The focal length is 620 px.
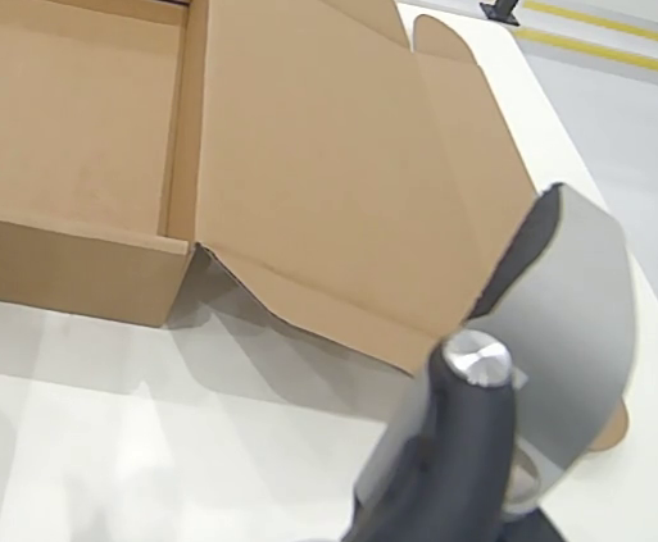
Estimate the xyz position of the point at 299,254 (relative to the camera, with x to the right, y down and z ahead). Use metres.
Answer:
(-0.014, -0.008, 0.306)

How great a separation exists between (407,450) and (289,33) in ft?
1.287

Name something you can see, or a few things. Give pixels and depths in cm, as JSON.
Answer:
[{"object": "cardboard box", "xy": [50, 95], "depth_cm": 37.3}]

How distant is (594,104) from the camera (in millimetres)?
2318

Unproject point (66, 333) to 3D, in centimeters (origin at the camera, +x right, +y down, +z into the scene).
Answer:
(-12.7, 3.3, 28.9)

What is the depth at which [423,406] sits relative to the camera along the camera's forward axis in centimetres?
8.9

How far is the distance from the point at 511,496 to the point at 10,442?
0.750 ft

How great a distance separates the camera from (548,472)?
0.312ft

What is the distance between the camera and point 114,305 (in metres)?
0.292

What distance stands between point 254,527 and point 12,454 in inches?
4.28

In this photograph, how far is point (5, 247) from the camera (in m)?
0.250

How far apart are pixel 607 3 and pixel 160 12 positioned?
8.767ft

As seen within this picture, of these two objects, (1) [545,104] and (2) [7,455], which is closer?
(2) [7,455]

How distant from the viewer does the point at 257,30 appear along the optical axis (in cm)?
40.1

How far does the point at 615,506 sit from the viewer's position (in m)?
0.356

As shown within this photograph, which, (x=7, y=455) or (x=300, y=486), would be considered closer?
(x=7, y=455)

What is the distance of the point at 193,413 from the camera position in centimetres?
29.4

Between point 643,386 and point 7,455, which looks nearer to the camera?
point 7,455
